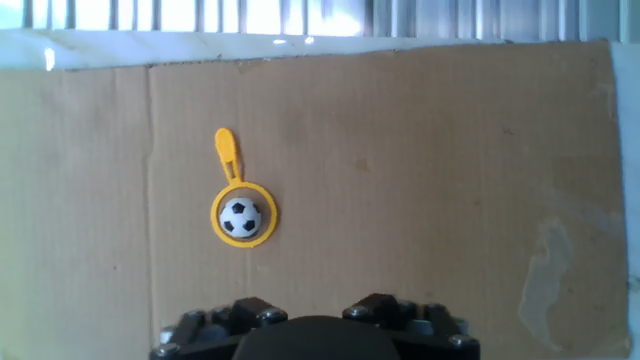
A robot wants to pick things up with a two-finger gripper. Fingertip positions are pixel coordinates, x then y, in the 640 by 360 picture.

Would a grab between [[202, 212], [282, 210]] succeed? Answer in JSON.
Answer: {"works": true}

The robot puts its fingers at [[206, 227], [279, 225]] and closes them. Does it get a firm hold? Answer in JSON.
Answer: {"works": true}

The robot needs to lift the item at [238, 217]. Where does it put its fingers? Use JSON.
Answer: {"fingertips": [[204, 220], [280, 219]]}

